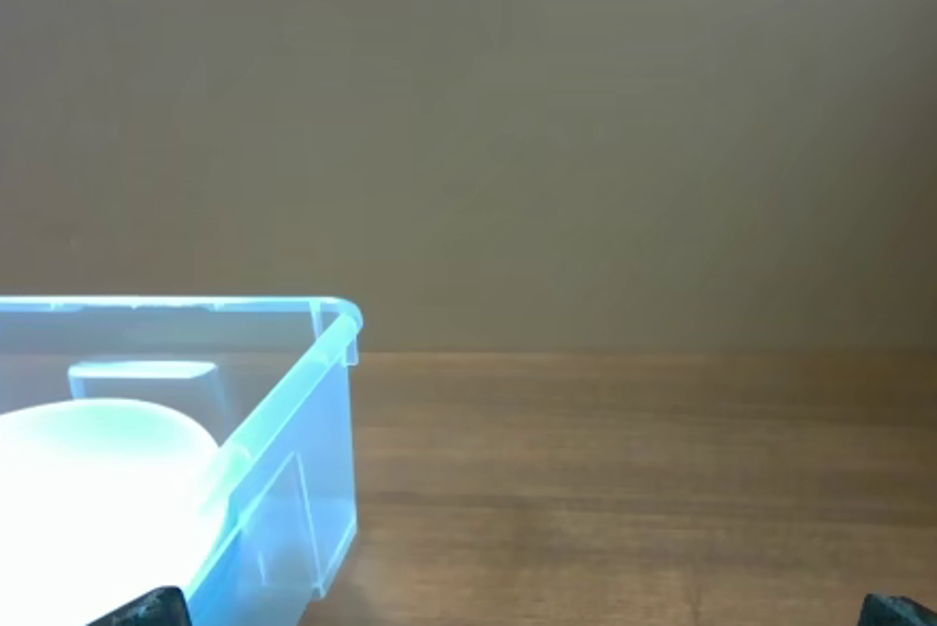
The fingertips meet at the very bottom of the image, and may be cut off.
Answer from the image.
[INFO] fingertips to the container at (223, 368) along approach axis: 28.8 cm
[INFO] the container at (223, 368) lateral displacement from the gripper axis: left: 18.5 cm
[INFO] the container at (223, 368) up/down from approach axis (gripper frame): down: 9.3 cm
